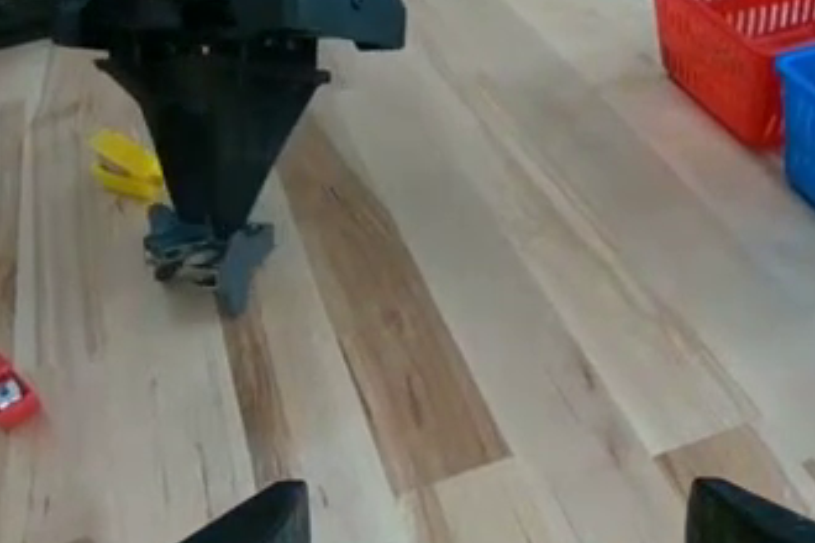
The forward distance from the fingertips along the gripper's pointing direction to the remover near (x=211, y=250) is 24.0 cm.
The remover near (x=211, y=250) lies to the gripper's left.
